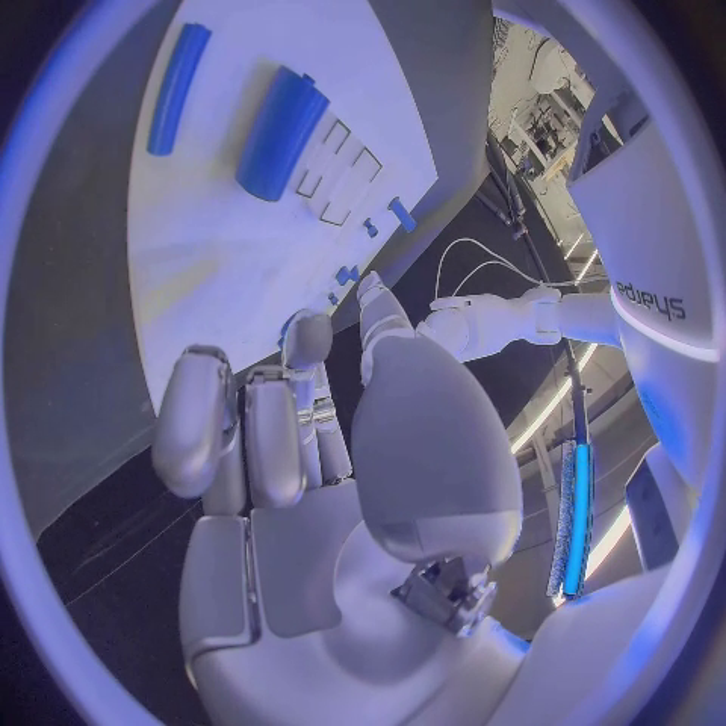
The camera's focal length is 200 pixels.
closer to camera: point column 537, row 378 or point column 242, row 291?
Point column 242, row 291.

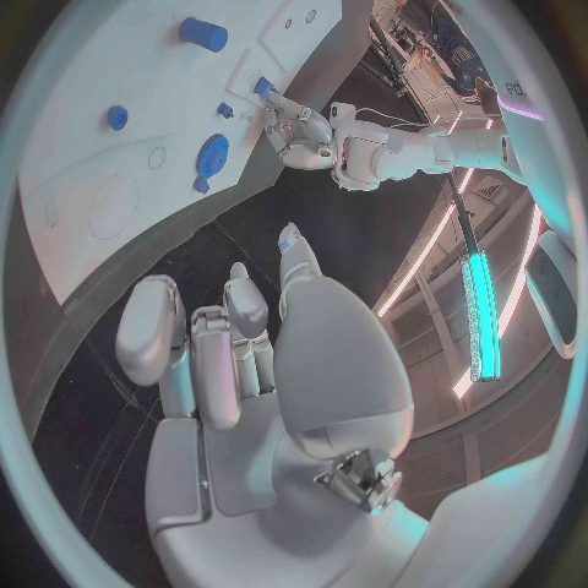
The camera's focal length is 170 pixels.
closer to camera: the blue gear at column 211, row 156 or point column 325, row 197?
The blue gear at column 211, row 156.

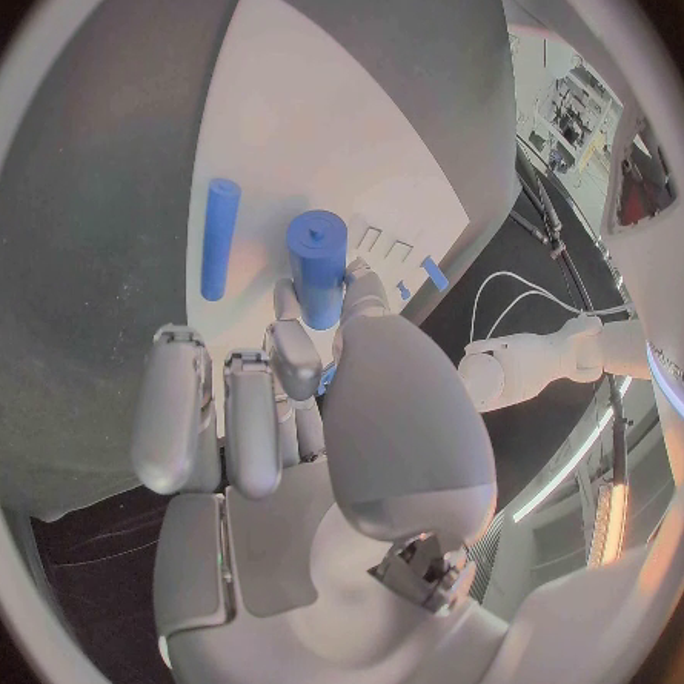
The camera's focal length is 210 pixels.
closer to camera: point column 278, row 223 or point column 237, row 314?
Point column 278, row 223.

